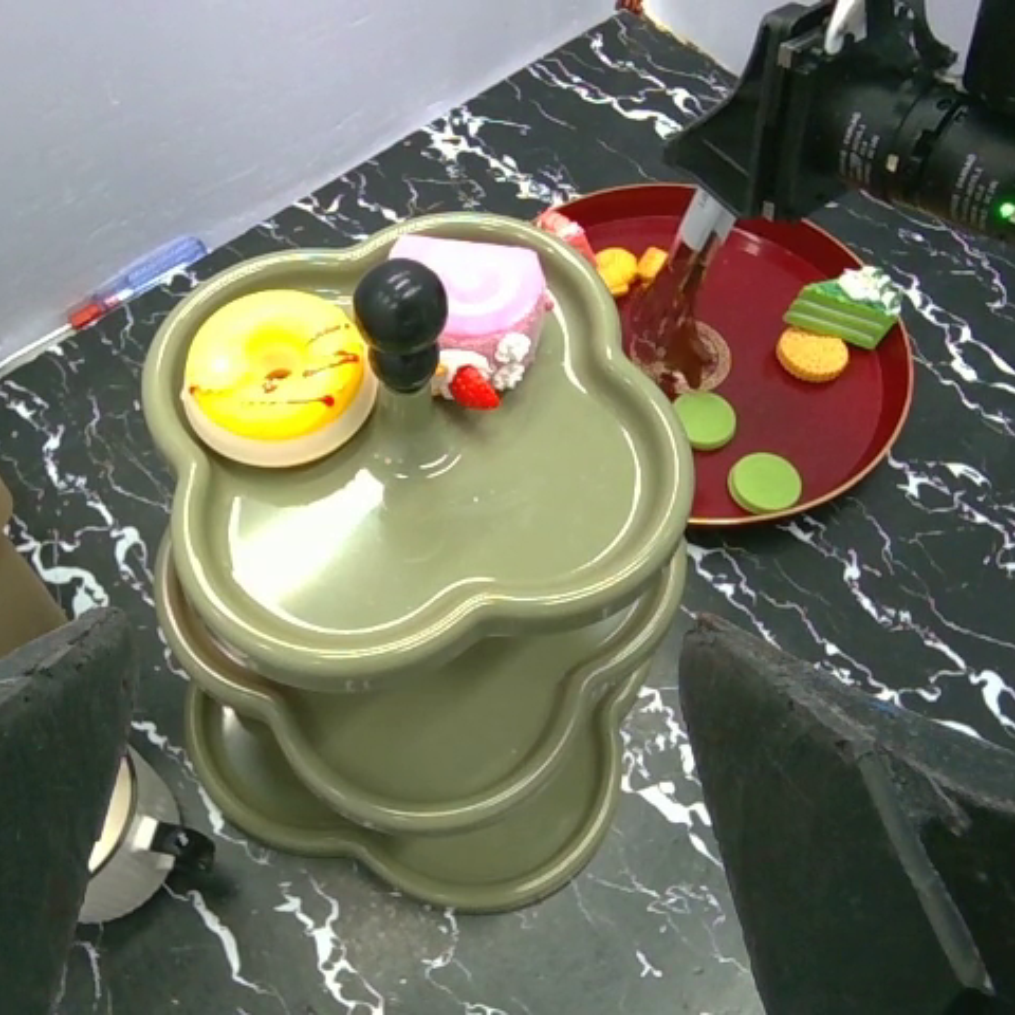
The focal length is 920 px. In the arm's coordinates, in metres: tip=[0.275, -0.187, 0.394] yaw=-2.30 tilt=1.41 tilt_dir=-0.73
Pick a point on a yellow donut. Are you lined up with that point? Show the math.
Yellow donut: pixel (275, 354)
Spot straight below the gripper: (417, 923)
Offset right in the picture ≈ -0.048 m
Offset up in the picture ≈ 0.153 m
Picture right, in the arm's axes = (cos(yaw), sin(yaw)) = (cos(-2.30), sin(-2.30)) = (-0.666, -0.746)
Picture up, in the arm's axes = (-sin(yaw), cos(yaw)) = (0.746, -0.666)
Move = offset right * picture right + offset up * picture up = -0.048 * (-0.666, -0.746) + 0.153 * (0.746, -0.666) = (0.146, -0.066) m
New position = tip + move = (0.275, -0.187) + (0.146, -0.066) = (0.421, -0.253) m
Distance to move = sqrt(0.146^2 + (-0.066)^2) = 0.160 m
Lined up (within 0.02 m)? 0.160 >= 0.02, so no
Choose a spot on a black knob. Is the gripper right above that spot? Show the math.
Black knob: pixel (400, 297)
Spot straight below the gripper: (417, 923)
Offset right in the picture ≈ -0.003 m
Offset up in the picture ≈ 0.133 m
Picture right, in the arm's axes = (cos(yaw), sin(yaw)) = (cos(-2.30), sin(-2.30)) = (-0.666, -0.746)
Picture up, in the arm's axes = (-sin(yaw), cos(yaw)) = (0.746, -0.666)
Move = offset right * picture right + offset up * picture up = -0.003 * (-0.666, -0.746) + 0.133 * (0.746, -0.666) = (0.101, -0.086) m
New position = tip + move = (0.275, -0.187) + (0.101, -0.086) = (0.376, -0.273) m
Distance to move = sqrt(0.101^2 + (-0.086)^2) = 0.133 m
Lined up (within 0.02 m)? 0.133 >= 0.02, so no
